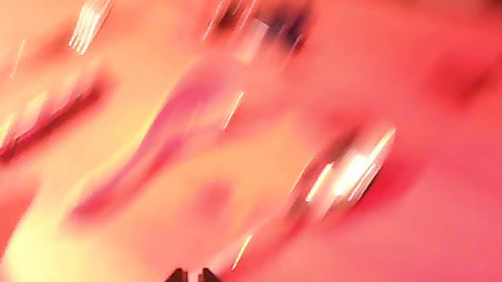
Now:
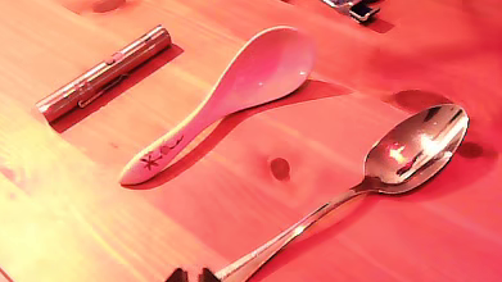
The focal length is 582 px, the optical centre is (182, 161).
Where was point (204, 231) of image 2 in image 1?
[144, 255]
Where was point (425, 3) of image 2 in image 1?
[334, 38]
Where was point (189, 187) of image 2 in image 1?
[128, 216]
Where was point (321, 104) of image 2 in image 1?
[247, 132]
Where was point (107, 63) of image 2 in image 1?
[46, 104]
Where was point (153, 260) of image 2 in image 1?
out of view
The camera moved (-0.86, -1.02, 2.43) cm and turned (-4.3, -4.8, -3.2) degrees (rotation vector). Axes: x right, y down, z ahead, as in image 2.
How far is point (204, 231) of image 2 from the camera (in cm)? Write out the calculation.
In image 1: (144, 255)
Lens distortion: small
Corrected for the turn = (144, 255) rotated by (4.3, 4.8, 3.2) degrees = (189, 210)
Parallax in y = 210 - 231 = -21 px
Pixels from centre = 210 - 161 = 49 px
Depth = (focal length · move down - pixels from centre · move ahead) / parallax = (582 · (-1.02) - 49 · 2.43) / (-21) = (-593.64 - 119.07) / (-21) = -712.71 / (-21) = 33.9 cm
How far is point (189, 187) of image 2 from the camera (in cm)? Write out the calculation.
In image 1: (128, 216)
Lens distortion: small
Corrected for the turn = (128, 216) rotated by (4.3, 4.8, 3.2) degrees = (175, 170)
Parallax in y = 170 - 187 = -17 px
Pixels from centre = 170 - 161 = 9 px
Depth = (focal length · move down - pixels from centre · move ahead) / parallax = (582 · (-1.02) - 9 · 2.43) / (-17) = (-593.64 - 21.87) / (-17) = -615.51 / (-17) = 36.2 cm
